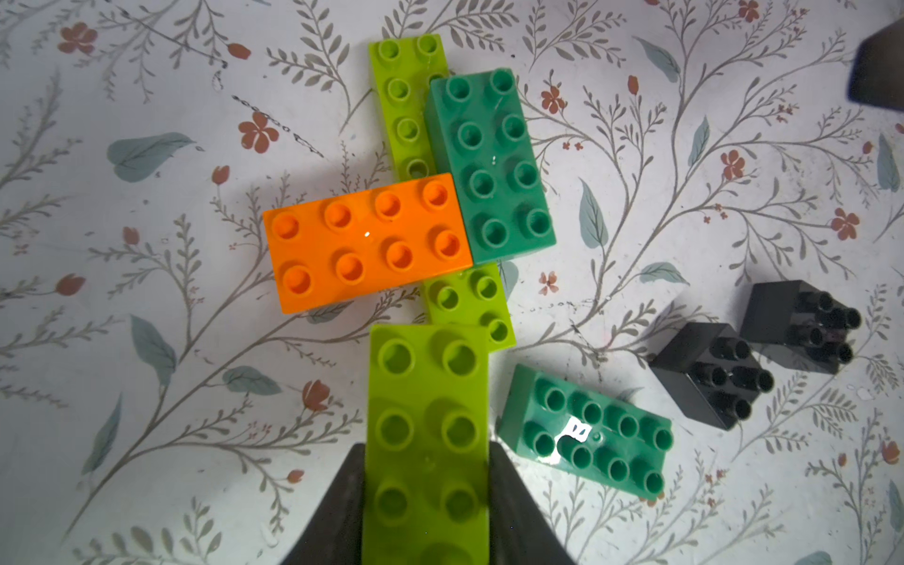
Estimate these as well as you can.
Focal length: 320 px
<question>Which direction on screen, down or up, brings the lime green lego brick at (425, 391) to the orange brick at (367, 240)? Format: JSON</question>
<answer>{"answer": "up"}</answer>
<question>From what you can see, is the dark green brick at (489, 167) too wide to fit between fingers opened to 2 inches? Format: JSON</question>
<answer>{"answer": false}</answer>
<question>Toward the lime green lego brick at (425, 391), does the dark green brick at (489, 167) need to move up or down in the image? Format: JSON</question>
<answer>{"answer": "down"}</answer>
